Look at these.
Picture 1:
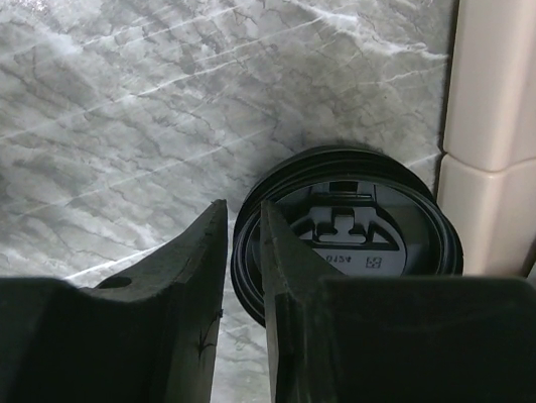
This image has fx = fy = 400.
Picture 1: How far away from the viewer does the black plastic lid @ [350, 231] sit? about 16.6 cm
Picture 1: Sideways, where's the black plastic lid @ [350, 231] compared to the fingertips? right 4.4 cm
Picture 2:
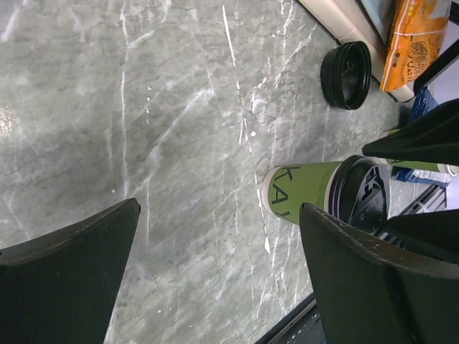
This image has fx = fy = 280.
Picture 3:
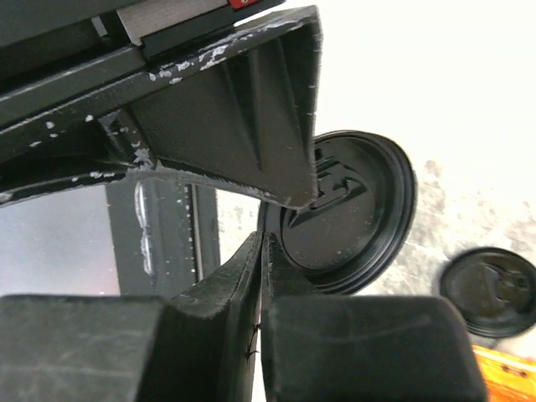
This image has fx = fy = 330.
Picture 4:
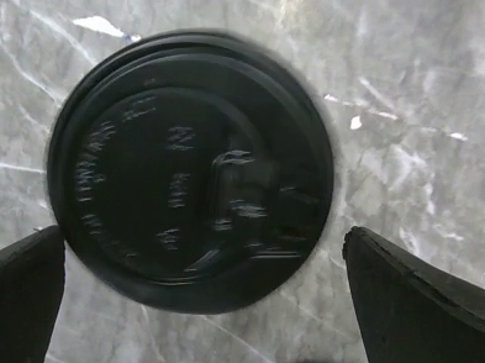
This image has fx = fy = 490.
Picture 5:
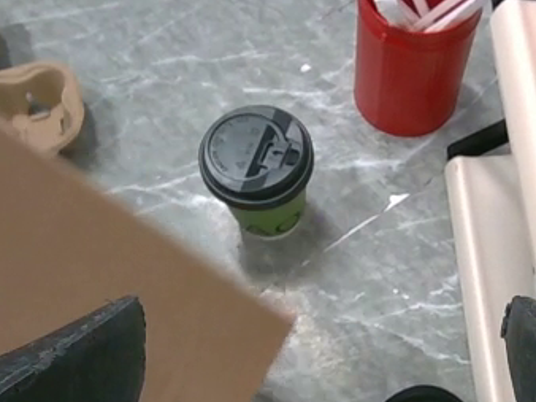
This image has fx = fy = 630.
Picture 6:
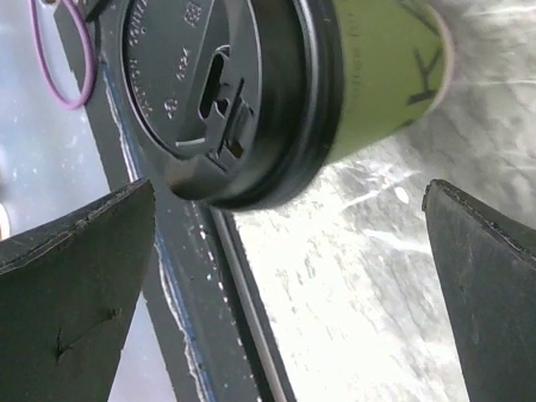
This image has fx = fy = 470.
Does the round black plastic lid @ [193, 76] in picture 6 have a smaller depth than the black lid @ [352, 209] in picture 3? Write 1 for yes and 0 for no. 1
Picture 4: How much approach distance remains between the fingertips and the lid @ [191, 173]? about 0.9 cm
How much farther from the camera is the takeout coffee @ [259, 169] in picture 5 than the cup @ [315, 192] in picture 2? 21.1 cm
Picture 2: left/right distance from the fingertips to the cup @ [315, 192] right 8.9 cm
